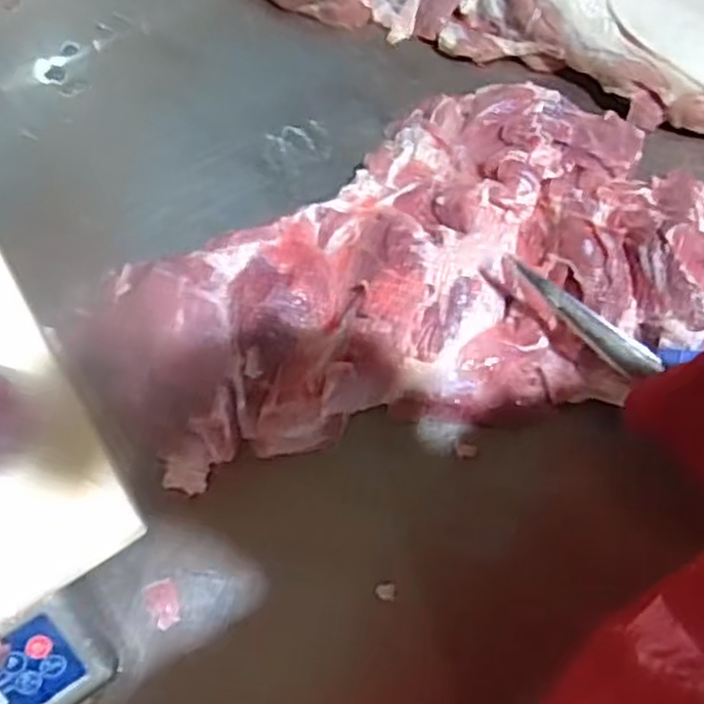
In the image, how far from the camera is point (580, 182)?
0.735 metres

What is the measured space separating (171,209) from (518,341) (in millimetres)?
389

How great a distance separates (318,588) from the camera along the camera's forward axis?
2.166 feet

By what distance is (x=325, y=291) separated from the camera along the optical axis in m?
0.708

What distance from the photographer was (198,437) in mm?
688

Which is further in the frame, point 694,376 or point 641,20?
point 641,20

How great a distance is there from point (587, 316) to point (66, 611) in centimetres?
45.9

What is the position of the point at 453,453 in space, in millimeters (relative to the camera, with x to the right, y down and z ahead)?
(92, 90, 701)

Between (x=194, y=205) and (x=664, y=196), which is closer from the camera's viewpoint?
(x=664, y=196)

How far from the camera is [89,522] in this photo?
1.804 feet

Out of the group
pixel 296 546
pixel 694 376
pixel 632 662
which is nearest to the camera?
pixel 694 376

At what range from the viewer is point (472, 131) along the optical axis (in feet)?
2.534

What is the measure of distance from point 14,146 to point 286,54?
0.324 meters

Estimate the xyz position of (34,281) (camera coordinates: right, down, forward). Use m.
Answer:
(-0.319, -0.072, 0.789)

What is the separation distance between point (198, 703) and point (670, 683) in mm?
446

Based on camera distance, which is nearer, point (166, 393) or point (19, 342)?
point (19, 342)

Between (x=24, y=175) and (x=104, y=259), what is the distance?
0.153 meters

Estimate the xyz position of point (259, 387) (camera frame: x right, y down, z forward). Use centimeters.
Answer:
(-8.0, 3.0, 68.3)

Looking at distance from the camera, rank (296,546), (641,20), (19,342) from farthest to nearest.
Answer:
1. (641,20)
2. (296,546)
3. (19,342)

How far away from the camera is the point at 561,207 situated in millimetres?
708

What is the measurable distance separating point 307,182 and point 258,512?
35.9 centimetres

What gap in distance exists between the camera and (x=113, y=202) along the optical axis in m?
0.808

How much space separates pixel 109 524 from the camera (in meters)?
0.550
